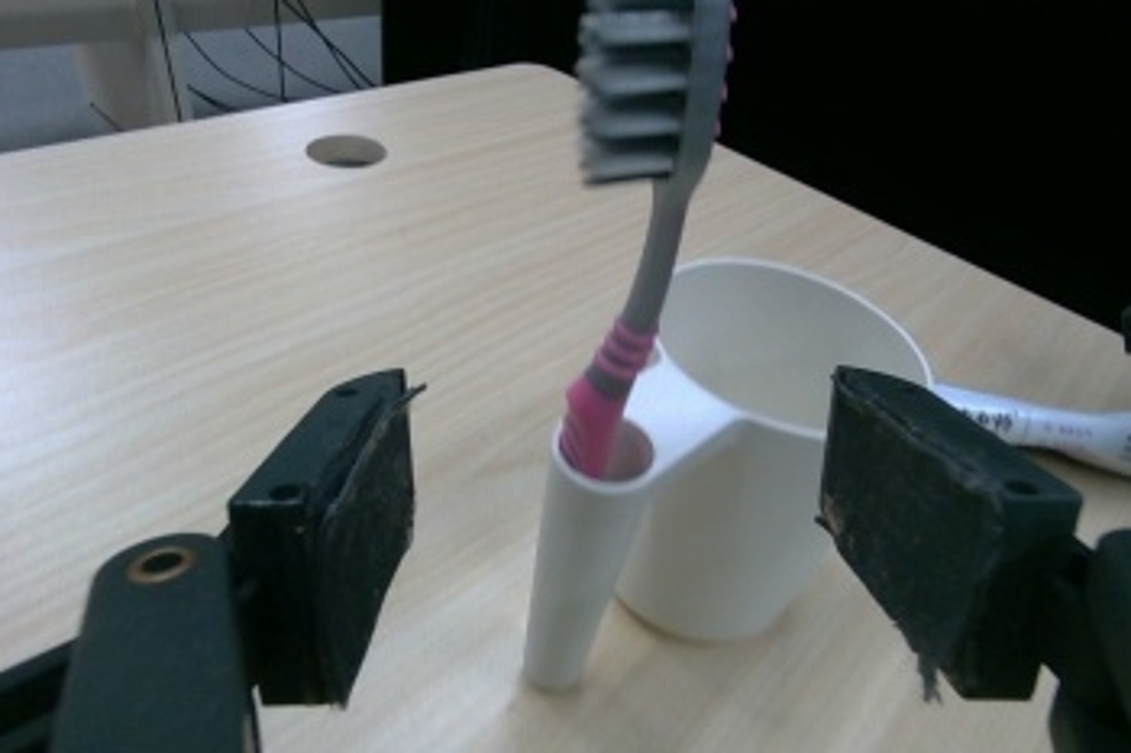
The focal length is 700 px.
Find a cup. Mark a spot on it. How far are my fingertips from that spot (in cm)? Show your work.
Where the fingertips would meet: at (625, 411), depth ~ 11.4 cm
Cup: at (693, 534), depth ~ 18.8 cm
Ahead = object depth - fingertip depth = 18.8 - 11.4 = 7.4 cm
Right of the fingertips ~ 2.4 cm
Down from the fingertips ~ 3.8 cm
Distance = sqrt(ahead**2 + right**2 + down**2) = sqrt(7.4**2 + 2.4**2 + 3.8**2) = 8.7 cm
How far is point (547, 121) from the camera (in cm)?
53.5
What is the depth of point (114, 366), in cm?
27.3
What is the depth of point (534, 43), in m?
1.22
